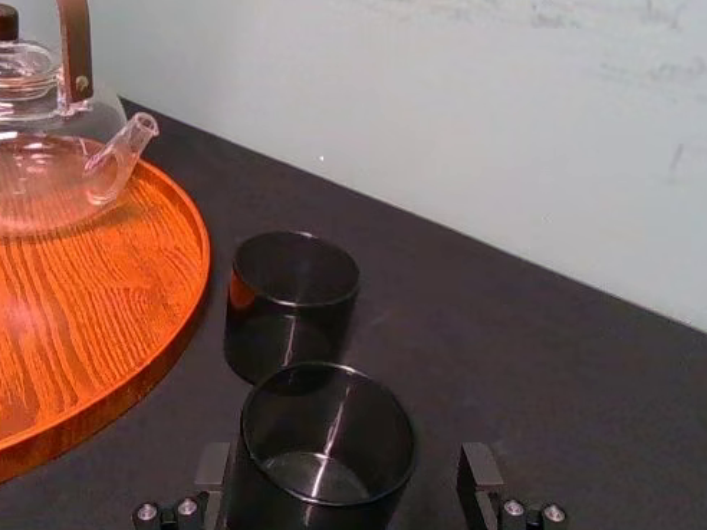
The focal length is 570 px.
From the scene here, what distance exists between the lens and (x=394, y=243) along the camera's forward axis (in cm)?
43.5

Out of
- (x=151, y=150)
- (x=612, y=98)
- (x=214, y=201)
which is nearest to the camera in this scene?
(x=612, y=98)

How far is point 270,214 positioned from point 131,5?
0.268 m

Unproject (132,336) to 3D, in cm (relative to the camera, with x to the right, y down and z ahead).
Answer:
(-11.8, 3.8, 29.6)

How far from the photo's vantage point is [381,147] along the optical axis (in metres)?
0.480

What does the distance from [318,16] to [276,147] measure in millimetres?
120

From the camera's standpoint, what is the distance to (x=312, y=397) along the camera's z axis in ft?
0.785

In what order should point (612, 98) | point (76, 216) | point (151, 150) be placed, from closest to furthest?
point (76, 216)
point (612, 98)
point (151, 150)

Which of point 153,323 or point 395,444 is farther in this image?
point 153,323

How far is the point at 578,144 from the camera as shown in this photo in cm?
41.6

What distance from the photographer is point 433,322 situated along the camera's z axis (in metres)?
0.364

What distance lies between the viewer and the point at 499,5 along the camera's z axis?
399 millimetres

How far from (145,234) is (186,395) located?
0.143 meters

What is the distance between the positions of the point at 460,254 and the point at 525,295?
0.192 feet

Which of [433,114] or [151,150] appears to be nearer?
[433,114]

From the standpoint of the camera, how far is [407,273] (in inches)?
15.93

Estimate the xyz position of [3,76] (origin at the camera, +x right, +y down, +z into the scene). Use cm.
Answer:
(-20.1, -10.8, 31.8)

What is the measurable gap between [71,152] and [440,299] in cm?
25.0

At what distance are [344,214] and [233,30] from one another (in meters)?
0.192

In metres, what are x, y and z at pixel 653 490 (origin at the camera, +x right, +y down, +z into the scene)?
(0.151, 0.114, 0.285)

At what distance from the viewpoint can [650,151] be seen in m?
0.399

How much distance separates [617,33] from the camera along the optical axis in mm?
378
